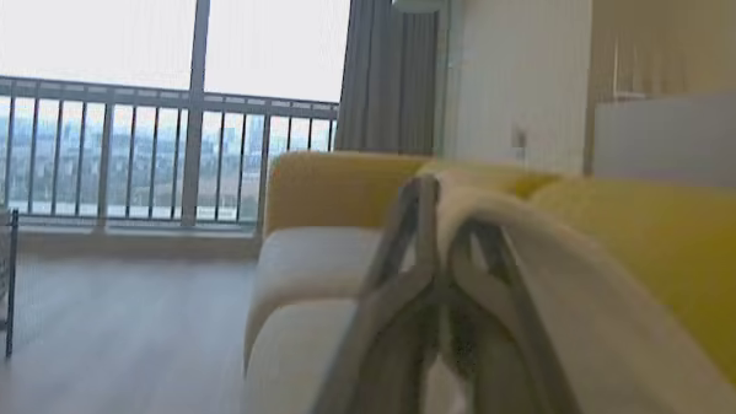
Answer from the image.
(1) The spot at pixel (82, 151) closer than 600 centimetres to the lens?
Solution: yes
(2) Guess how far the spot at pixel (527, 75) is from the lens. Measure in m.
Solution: around 2.144 metres
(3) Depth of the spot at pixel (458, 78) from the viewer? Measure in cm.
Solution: around 299.2 centimetres
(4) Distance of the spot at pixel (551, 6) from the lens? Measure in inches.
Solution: around 77.2 inches
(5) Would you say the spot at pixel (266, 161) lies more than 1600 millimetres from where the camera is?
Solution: yes
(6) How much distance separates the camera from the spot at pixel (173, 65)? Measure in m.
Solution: around 3.304 metres
